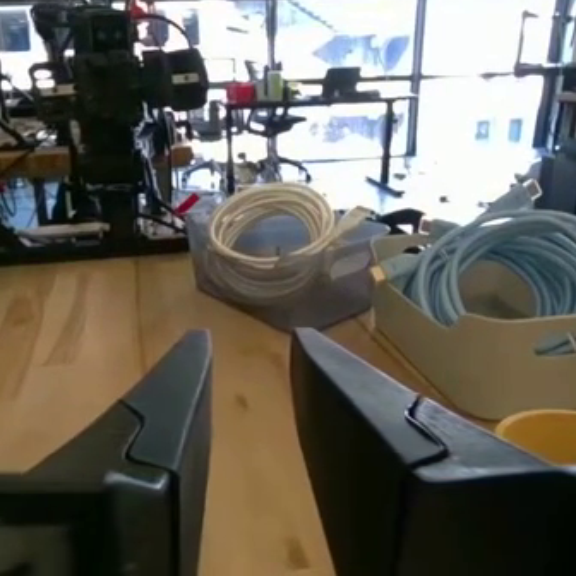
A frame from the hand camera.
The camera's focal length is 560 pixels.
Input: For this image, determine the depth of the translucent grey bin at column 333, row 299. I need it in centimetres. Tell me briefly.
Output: About 54.0 centimetres from the camera.
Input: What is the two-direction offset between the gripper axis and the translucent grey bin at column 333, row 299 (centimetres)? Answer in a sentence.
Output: The gripper should go 10.9 centimetres right and 16.6 centimetres down.
